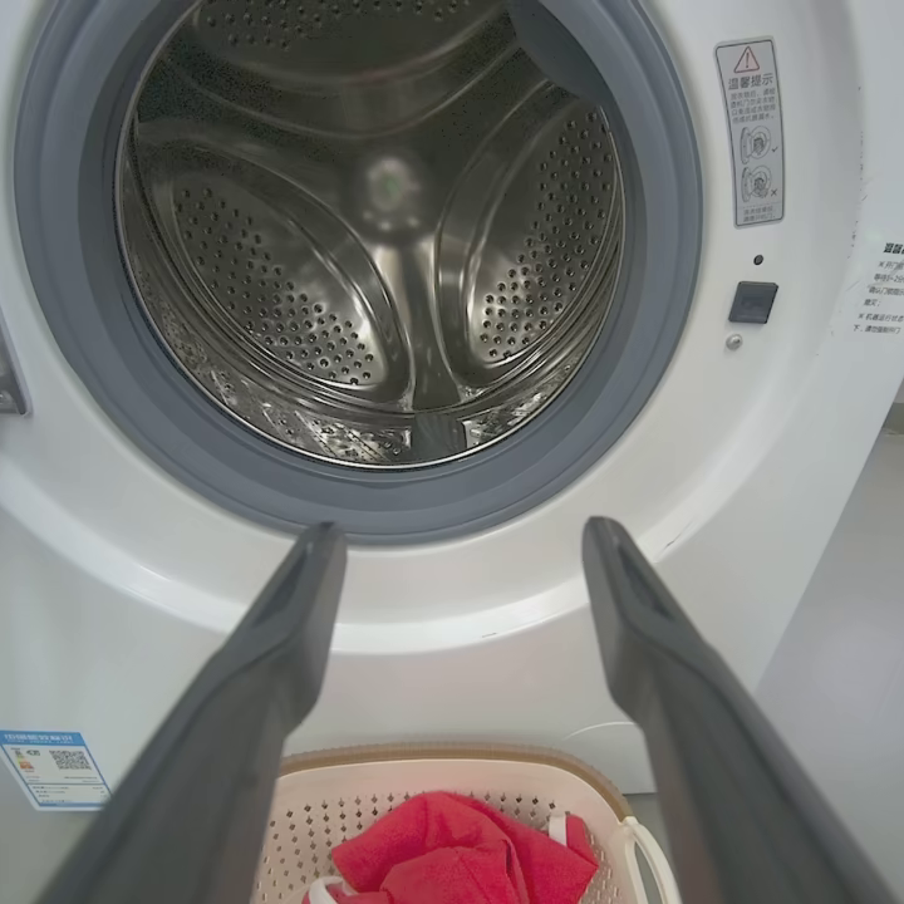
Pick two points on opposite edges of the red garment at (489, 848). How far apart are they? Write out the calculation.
Physical size: about 18.8 cm
Edges: (335, 848), (590, 848)
Size in the image = 590 - 335 = 255 px
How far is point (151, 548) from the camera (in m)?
0.40
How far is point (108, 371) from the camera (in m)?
0.33
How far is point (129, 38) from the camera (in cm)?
25.5
